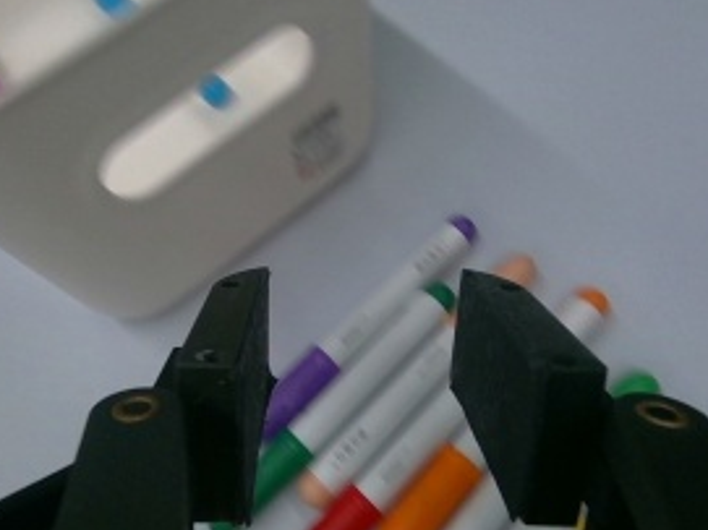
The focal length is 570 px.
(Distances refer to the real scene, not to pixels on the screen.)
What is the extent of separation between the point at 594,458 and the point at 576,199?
221mm

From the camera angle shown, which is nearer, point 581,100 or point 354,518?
point 354,518

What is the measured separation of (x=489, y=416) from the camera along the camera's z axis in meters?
0.085

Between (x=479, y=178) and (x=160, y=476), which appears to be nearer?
(x=160, y=476)

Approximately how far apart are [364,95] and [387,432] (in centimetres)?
13.9

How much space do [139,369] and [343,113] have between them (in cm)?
14.6

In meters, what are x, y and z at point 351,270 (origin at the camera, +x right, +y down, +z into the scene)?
(-0.002, 0.003, 0.267)

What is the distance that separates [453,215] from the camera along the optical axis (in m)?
0.275

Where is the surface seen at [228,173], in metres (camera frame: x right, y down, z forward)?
(-0.048, -0.035, 0.213)

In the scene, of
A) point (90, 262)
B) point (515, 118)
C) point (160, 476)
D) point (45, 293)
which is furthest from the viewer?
point (515, 118)

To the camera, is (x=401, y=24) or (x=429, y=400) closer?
(x=429, y=400)

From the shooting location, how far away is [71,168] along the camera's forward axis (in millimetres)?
160

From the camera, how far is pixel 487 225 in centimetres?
27.2

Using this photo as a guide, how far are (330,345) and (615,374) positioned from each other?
0.116 metres

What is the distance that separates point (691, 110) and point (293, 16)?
0.700 ft

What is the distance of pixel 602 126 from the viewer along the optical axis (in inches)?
11.45

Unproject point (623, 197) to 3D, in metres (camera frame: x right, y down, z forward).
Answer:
(0.123, -0.031, 0.273)

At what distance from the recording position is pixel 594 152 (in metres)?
0.285

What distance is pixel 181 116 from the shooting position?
1.021 feet

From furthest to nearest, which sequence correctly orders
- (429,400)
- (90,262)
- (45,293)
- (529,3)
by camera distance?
(529,3) → (45,293) → (429,400) → (90,262)

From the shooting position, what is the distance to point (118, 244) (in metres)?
0.200

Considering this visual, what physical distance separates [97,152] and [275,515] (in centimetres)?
15.2

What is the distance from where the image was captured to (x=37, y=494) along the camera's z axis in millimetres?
59
